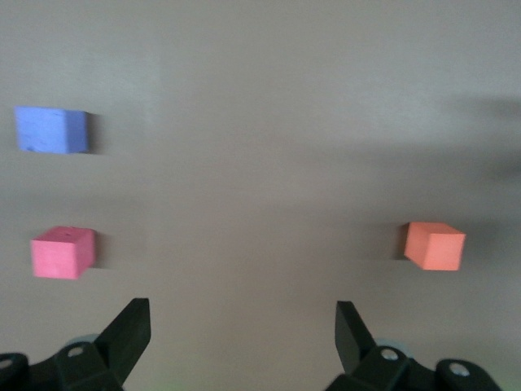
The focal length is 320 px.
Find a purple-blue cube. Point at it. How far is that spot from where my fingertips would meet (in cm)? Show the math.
Where the fingertips would meet: at (243, 318), depth ≈ 16.4 cm
Purple-blue cube: at (47, 130), depth ≈ 41.8 cm
Forward = object depth - fingertip depth = 41.8 - 16.4 = 25.4 cm
Right of the fingertips ≈ -27.8 cm
Down from the fingertips ≈ -15.3 cm
Distance = sqrt(forward^2 + right^2 + down^2) = sqrt(25.4^2 + (-27.8)^2 + (-15.3)^2) = 40.6 cm
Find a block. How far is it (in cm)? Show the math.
Location: (63, 252)
Opposite edges: (63, 226), (63, 278)
Size in pixels = 278 - 226 = 52 px
True size ≈ 8.2 cm
Distance = focal length * true size / size in pixels = 320 * 8.2 / 52 = 50.5 cm
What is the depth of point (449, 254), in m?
0.50
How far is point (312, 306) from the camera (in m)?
0.58
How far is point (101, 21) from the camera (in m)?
0.44
